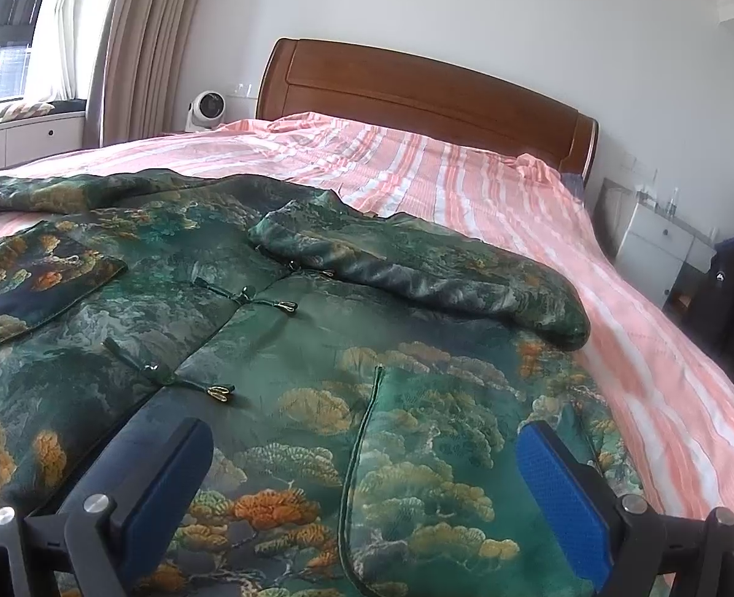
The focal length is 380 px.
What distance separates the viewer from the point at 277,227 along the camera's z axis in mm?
375

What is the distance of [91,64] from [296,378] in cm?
250.6

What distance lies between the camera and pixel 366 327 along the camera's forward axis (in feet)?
0.913

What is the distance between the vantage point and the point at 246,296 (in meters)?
0.275

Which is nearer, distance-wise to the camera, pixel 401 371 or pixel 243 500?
pixel 243 500

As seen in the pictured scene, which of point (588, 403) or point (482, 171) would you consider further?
point (482, 171)

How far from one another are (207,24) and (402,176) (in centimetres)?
203.4

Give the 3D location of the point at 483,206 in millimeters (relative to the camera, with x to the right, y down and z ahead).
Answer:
(414, -326, 1243)

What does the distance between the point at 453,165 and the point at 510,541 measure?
1.731 metres

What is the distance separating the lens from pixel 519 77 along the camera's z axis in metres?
1.861

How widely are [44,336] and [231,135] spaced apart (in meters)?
1.717

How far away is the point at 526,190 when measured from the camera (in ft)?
5.647

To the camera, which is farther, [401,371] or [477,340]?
[477,340]

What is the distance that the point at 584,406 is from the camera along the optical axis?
0.747 ft

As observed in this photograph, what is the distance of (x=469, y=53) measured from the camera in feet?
6.078

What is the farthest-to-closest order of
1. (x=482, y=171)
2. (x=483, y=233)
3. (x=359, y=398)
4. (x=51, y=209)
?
1. (x=482, y=171)
2. (x=483, y=233)
3. (x=51, y=209)
4. (x=359, y=398)

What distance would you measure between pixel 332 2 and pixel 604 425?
2586mm

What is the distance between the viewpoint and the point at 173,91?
82.26 inches

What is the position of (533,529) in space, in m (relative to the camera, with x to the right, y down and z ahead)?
(0.082, 0.110, 0.141)

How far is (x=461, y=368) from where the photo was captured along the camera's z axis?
25.3 cm

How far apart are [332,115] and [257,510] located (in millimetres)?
2159

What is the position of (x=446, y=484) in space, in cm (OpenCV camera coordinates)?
(3.9, 8.9, 16.1)

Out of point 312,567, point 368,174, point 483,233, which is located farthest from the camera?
point 368,174
